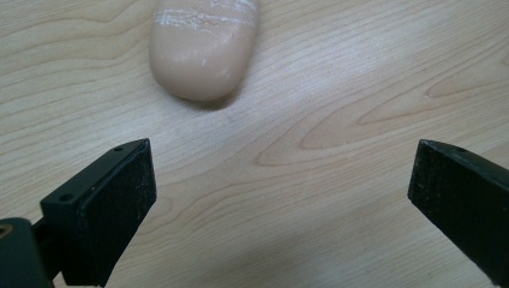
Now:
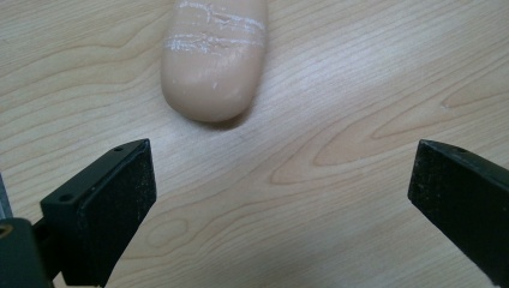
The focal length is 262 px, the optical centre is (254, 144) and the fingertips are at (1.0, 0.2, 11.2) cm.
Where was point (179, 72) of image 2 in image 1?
[168, 48]
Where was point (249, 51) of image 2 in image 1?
[239, 29]
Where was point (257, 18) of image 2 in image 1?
out of view
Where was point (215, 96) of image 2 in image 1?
[204, 74]
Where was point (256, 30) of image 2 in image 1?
[247, 10]
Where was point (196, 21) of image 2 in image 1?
out of view
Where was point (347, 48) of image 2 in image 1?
[337, 35]
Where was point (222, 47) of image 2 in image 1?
[213, 24]
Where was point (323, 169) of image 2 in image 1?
[309, 153]
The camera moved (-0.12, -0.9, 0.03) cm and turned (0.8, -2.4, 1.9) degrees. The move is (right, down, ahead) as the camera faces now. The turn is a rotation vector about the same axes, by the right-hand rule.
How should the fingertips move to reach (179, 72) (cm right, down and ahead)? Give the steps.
In image 1: (168, 48)
Lens distortion: small
Corrected for the turn = (168, 48) rotated by (-0.8, 2.4, -1.9) degrees = (177, 56)
Parallax in y = 56 − 72 = -16 px
Pixels from centre = 56 − 144 = -88 px
Depth = (focal length × move down − pixels from centre × move ahead) ÷ parallax = (262 × (-0.9) − (-88) × 0.03) ÷ (-16) = (-235.8 − (-2.64)) ÷ (-16) = -233.16 ÷ (-16) = 14.6 cm
Right of the camera = (x − centre x) × depth ÷ focal length = (179 − 254) × 14.6 ÷ 262 = -4.2 cm
Down from the camera = (y − centre y) × depth ÷ focal length = (72 − 144) × 14.6 ÷ 262 = -4.0 cm
Offset = (right, down, depth) − fingertips = (-4.2, -4.0, 14.6) − (1.0, 0.2, 11.2) = (-5.2, -4.2, 3.4) cm
Is that point where the fingertips would close? no
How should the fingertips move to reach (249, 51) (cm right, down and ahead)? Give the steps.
In image 1: (239, 29)
Lens distortion: small
Corrected for the turn = (239, 29) rotated by (-0.8, 2.4, -1.9) degrees = (246, 34)
Parallax in y = 34 − 51 = -17 px
Pixels from centre = 34 − 144 = -110 px
Depth = (focal length × move down − pixels from centre × move ahead) ÷ parallax = (262 × (-0.9) − (-110) × 0.03) ÷ (-17) = (-235.8 − (-3.3)) ÷ (-17) = -232.5 ÷ (-17) = 13.7 cm
Right of the camera = (x − centre x) × depth ÷ focal length = (249 − 254) × 13.7 ÷ 262 = -0.3 cm
Down from the camera = (y − centre y) × depth ÷ focal length = (51 − 144) × 13.7 ÷ 262 = -4.9 cm
Offset = (right, down, depth) − fingertips = (-0.3, -4.9, 13.7) − (1.0, 0.2, 11.2) = (-1.3, -5.1, 2.5) cm
Is that point where the fingertips would close? no
